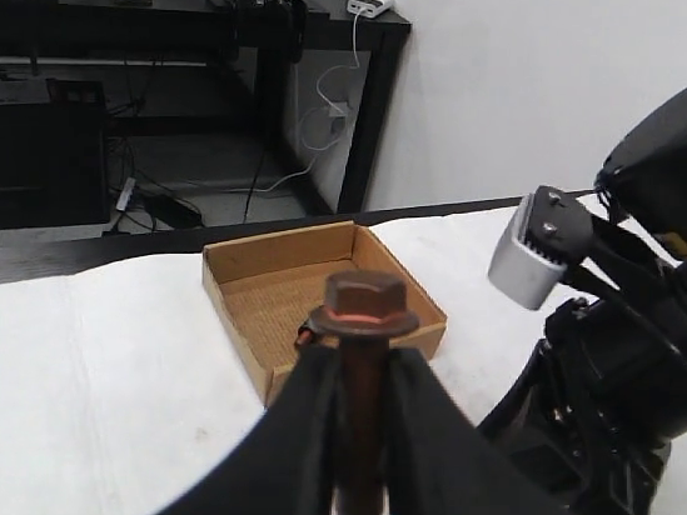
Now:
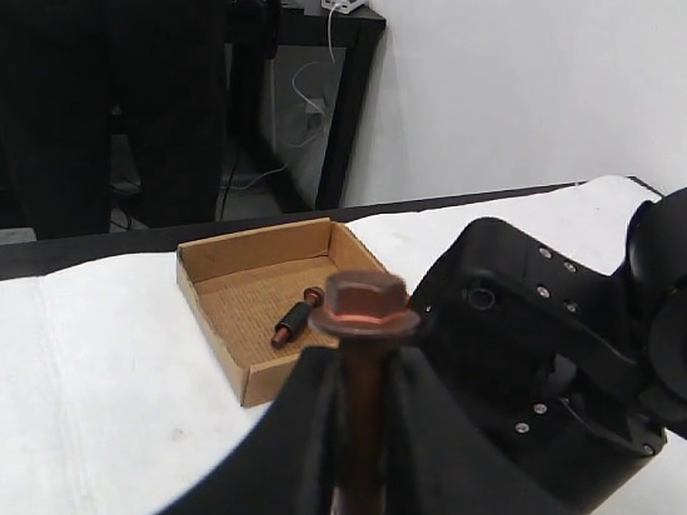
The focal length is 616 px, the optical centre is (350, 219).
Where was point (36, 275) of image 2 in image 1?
[65, 275]
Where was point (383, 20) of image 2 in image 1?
[408, 24]
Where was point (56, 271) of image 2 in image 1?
[84, 271]
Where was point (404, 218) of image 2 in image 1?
[429, 222]
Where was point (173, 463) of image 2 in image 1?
[197, 463]
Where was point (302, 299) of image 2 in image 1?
[325, 302]
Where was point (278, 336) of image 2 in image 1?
[301, 339]
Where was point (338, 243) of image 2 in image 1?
[362, 246]
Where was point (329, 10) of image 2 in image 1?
[355, 14]
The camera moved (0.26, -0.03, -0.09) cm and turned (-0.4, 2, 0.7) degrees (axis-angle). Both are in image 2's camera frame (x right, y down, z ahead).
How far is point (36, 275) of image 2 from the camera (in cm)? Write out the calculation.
In image 1: (65, 275)
Lens distortion: small
Corrected for the turn = (65, 275) rotated by (0.4, -2, -0.7) degrees = (39, 275)
Disparity in x = 39 - 36 = 3 px, too small to triangulate
Depth by eye ≈ 51.2 cm
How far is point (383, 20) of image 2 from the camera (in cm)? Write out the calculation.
In image 1: (408, 24)
Lens distortion: small
Corrected for the turn = (408, 24) rotated by (0.4, -2, -0.7) degrees = (384, 19)
Disparity in x = 384 - 383 = 1 px, too small to triangulate
Depth by eye ≈ 148.9 cm
